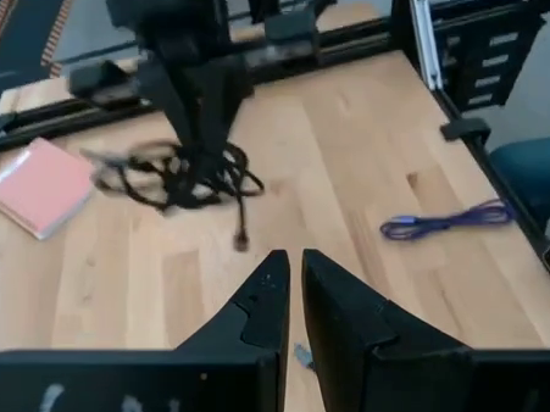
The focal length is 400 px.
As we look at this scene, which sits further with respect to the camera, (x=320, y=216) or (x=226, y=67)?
(x=320, y=216)

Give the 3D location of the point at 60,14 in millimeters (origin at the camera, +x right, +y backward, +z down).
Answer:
(-1503, -2673, -1345)

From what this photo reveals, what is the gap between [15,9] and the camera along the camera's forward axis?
9.214 ft

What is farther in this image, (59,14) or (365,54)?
(59,14)

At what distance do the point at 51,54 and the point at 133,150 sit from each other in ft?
7.530

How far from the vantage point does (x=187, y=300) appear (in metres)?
0.468

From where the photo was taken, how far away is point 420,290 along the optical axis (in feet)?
1.441

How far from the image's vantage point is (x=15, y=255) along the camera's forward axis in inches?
21.18

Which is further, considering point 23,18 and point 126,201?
point 23,18

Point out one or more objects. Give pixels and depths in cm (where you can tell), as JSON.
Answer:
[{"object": "pink flat square", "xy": [39, 188], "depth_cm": 58.8}, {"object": "blue-purple cable", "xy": [449, 220]}]

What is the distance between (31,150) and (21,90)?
0.201 meters

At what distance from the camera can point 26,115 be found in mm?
683

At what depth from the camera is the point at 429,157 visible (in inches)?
21.17

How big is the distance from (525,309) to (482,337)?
0.182 feet

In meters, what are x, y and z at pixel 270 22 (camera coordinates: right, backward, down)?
(-0.003, -0.260, -0.121)

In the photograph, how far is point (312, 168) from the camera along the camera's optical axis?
553mm

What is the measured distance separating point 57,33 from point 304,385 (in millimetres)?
2905

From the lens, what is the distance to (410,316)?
6.9 cm
